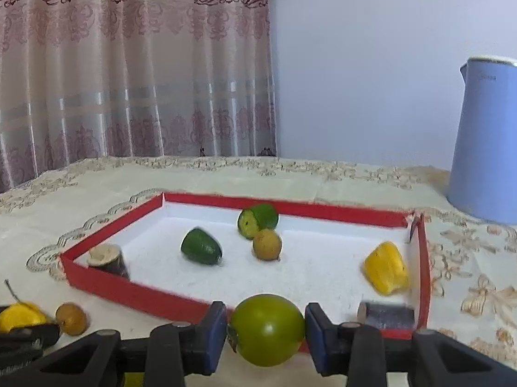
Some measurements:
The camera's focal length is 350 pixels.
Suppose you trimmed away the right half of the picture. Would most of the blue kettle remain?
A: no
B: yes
A
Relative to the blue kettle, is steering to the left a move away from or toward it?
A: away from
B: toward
A
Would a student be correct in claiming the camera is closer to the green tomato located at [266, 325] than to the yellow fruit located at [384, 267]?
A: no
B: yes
B
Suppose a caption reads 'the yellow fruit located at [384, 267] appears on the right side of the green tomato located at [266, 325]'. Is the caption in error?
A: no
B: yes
A
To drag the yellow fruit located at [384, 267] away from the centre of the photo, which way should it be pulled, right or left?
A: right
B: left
A
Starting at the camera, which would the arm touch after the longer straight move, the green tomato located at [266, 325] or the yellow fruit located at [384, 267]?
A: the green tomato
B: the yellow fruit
B
